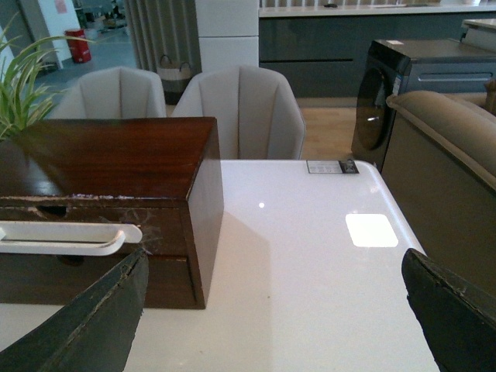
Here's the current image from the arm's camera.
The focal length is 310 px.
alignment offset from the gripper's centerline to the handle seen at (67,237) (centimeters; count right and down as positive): [-23, 17]
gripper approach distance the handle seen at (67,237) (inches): 8
